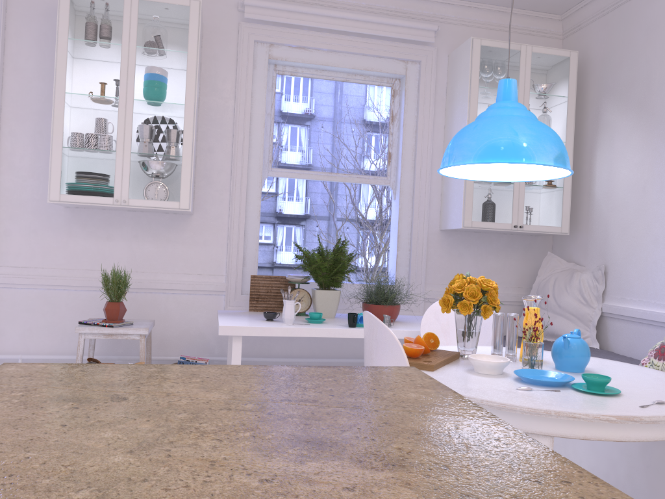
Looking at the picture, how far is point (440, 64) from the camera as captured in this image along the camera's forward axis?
14.1 ft

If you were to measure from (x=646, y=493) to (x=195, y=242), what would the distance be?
2932 mm

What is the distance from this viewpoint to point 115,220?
151 inches

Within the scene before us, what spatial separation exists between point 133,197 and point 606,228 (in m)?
3.09

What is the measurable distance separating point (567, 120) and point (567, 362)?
2.48 metres

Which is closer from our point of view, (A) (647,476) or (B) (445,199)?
(A) (647,476)

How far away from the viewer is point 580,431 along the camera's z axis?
5.22 ft

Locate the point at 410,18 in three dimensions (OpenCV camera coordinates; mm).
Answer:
(573, -1703, 4249)

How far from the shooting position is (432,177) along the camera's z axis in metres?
4.29

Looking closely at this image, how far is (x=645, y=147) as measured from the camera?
3585 millimetres

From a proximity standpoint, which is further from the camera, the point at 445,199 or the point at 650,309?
the point at 445,199

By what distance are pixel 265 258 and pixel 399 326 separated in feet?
13.9

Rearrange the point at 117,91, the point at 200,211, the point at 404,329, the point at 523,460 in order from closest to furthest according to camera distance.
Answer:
1. the point at 523,460
2. the point at 404,329
3. the point at 117,91
4. the point at 200,211

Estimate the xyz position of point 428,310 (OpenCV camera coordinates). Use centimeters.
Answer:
(51, 32, 305)

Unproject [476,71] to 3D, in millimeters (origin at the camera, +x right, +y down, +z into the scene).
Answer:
(987, -1213, 3934)

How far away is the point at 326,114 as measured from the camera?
4.27 meters

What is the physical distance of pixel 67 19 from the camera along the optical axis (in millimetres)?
3398

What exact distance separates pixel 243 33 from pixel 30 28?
136cm

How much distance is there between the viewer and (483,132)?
2.32m

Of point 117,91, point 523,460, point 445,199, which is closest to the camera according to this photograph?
point 523,460

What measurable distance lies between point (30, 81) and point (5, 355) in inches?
69.4

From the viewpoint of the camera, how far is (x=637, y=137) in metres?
3.65

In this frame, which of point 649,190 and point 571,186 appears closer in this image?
point 649,190
